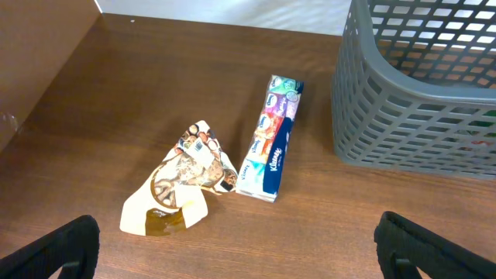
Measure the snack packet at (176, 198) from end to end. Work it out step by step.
True span ≈ 19.1 cm
Endpoints: (145, 235), (220, 148)
Apparent span = sqrt((220 - 145)^2 + (235 - 148)^2) = 115 px
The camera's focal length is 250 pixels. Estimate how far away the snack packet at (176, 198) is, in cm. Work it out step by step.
Distance from the camera = focal length * true span / apparent span = 250 * 19.1 / 115 = 41.5 cm
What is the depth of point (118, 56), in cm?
65.6
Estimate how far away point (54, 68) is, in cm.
62.0
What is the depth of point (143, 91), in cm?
60.0
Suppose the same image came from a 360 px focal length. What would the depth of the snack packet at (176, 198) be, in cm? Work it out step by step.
Distance from the camera = focal length * true span / apparent span = 360 * 19.1 / 115 = 59.8 cm
